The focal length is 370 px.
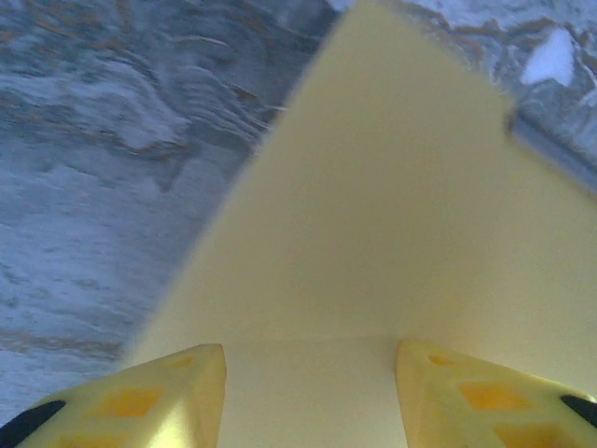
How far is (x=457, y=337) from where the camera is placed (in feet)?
0.427

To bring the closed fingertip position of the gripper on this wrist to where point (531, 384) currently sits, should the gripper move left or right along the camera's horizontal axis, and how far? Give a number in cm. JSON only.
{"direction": "right", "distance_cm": 4.1}

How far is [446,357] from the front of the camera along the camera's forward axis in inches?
3.12

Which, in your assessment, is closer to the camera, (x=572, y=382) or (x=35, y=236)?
(x=35, y=236)

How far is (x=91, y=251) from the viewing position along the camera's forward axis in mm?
116

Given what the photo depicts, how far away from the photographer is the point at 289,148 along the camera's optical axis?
11.5 cm

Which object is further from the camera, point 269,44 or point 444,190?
point 444,190

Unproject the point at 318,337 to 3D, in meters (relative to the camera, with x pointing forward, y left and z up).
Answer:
(0.131, -0.006, -0.040)

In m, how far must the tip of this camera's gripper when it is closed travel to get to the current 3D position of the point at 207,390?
0.026

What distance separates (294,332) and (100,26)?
0.107 metres

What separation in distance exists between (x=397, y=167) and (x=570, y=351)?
0.321 ft

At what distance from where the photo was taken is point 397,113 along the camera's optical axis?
114mm

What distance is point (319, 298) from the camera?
0.423ft

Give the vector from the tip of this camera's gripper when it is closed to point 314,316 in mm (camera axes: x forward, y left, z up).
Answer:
(37, -3, 2)

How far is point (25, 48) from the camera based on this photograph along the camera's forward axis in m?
0.086

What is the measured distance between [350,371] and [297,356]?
0.020 metres

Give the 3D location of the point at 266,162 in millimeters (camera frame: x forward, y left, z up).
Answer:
(116, 12, 19)

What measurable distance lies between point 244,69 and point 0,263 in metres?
0.094

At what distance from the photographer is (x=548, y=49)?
121mm

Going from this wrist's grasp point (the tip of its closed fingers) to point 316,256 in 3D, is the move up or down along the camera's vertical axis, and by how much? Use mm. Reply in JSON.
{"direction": "up", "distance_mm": 24}

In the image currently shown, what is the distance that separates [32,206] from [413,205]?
4.60 inches

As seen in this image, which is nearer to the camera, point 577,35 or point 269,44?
point 269,44

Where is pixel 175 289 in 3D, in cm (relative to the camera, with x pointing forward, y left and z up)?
(13.0, 4.5, -2.3)

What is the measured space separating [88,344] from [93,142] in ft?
0.253

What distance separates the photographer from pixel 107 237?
0.115 meters
